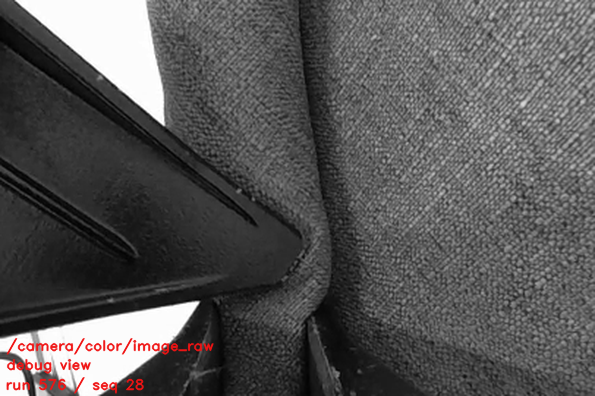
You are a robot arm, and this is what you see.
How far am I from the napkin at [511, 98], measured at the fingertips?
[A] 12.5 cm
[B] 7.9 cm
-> B
